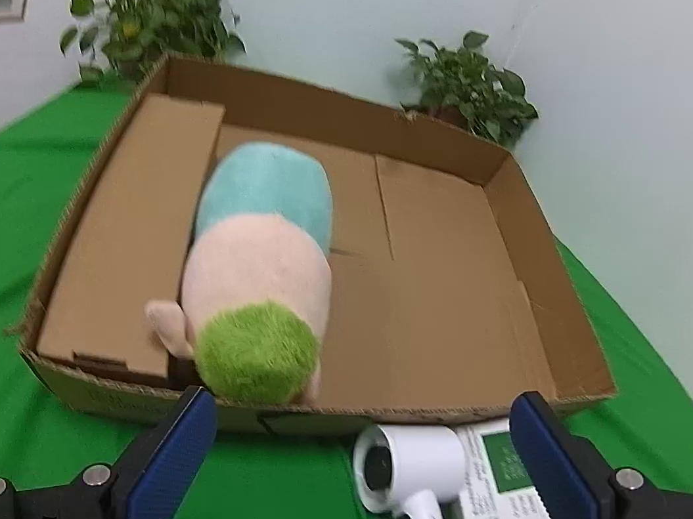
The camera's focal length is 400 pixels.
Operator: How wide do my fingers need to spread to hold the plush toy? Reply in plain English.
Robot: Maybe 8.6 cm.
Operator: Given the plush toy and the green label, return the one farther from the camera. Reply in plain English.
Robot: The green label is deeper.
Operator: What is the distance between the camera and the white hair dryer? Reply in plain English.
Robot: Roughly 22.0 cm from the viewpoint.
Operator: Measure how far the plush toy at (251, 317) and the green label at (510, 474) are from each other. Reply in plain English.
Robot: Just about 19.5 cm.
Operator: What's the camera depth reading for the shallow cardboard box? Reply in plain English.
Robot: About 38.9 cm.
